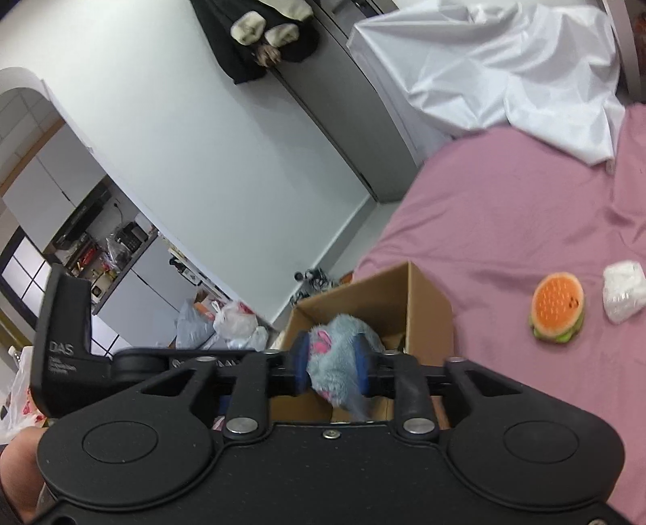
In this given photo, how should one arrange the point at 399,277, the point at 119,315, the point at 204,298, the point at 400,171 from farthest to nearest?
the point at 119,315 > the point at 204,298 > the point at 400,171 > the point at 399,277

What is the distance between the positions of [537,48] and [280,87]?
1255 millimetres

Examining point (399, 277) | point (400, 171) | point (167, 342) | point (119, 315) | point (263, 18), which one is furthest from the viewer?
point (167, 342)

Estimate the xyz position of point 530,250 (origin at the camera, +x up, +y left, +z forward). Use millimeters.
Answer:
(17, -216, 274)

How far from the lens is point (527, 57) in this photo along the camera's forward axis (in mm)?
424

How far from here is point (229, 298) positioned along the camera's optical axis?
4.853 feet

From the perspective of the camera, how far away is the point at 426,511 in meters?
0.034

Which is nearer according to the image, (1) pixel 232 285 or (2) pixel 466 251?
(2) pixel 466 251

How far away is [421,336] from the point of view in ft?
0.698

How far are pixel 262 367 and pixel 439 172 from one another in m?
0.529

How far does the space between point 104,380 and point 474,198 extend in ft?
1.511

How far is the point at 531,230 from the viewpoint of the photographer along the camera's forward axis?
290 millimetres

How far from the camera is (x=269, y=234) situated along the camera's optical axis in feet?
4.516

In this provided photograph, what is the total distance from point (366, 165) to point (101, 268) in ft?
7.455

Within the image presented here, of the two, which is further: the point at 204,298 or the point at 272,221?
the point at 204,298

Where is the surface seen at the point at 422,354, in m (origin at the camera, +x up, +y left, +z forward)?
(-0.064, -0.066, 0.203)

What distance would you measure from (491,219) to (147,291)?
235.7cm

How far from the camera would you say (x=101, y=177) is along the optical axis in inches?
73.74

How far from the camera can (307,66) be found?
46.46 inches

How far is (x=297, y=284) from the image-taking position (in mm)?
1462

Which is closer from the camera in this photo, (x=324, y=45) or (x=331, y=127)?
(x=324, y=45)

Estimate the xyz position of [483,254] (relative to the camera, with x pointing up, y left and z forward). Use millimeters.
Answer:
(13, -178, 321)

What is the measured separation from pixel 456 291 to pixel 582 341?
15.6cm
